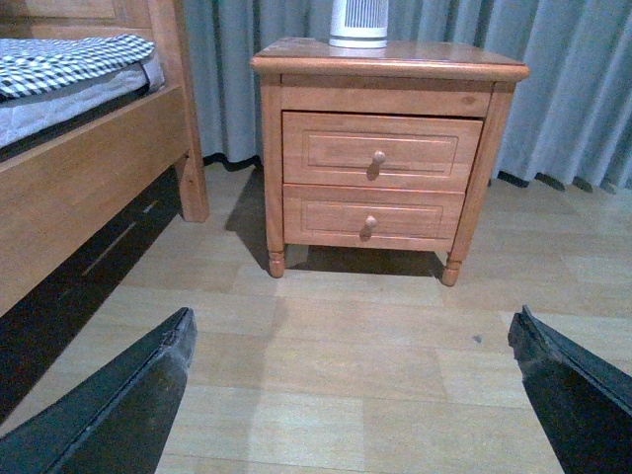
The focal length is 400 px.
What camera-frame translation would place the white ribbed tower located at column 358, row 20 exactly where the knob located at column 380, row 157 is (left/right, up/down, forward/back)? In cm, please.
3.7 centimeters right, 27.0 centimeters down and 2.3 centimeters back.
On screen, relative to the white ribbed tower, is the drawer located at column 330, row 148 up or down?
Down.
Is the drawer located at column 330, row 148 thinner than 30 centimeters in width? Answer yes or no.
Yes.
